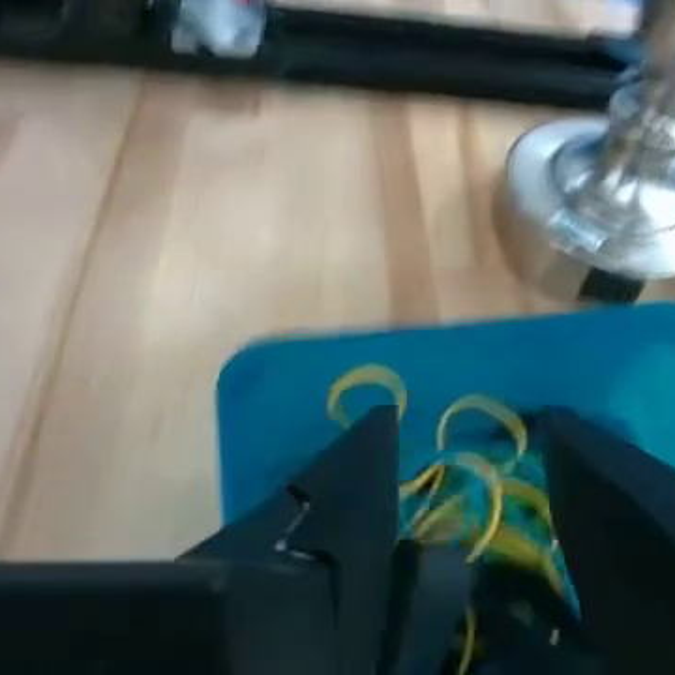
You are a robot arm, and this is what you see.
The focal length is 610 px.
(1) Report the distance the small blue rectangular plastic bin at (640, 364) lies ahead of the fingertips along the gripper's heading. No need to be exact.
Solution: 0.14 m.
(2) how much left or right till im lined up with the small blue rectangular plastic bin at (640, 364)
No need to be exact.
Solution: Right by 0.08 m.
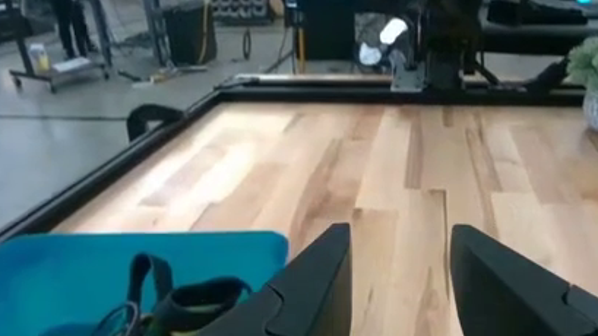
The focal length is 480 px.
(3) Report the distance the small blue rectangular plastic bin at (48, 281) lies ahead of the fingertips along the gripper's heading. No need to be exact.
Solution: 0.16 m.
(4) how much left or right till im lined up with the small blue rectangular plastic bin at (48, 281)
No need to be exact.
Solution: Left by 0.21 m.
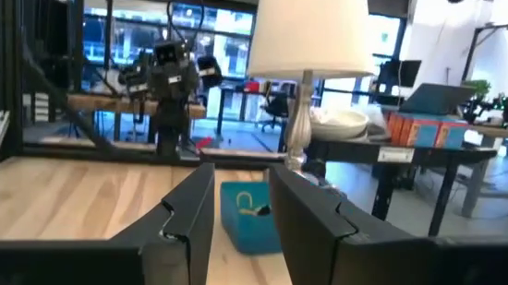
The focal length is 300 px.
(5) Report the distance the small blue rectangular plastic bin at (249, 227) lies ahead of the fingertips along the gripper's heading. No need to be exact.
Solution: 0.25 m.
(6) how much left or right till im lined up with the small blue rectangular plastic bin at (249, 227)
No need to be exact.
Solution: Right by 0.03 m.
